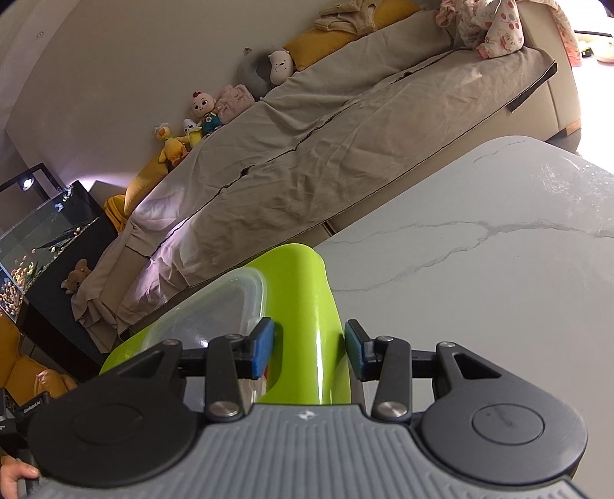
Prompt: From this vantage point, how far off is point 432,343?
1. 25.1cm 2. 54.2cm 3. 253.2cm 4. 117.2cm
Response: 1. 25.1cm

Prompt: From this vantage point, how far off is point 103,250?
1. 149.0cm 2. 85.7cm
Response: 1. 149.0cm

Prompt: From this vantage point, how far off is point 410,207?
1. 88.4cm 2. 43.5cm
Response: 2. 43.5cm

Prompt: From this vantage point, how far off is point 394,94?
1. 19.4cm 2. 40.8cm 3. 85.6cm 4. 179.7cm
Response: 3. 85.6cm

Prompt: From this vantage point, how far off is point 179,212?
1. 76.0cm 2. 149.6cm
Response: 2. 149.6cm

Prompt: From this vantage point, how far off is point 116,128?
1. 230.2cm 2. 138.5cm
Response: 2. 138.5cm

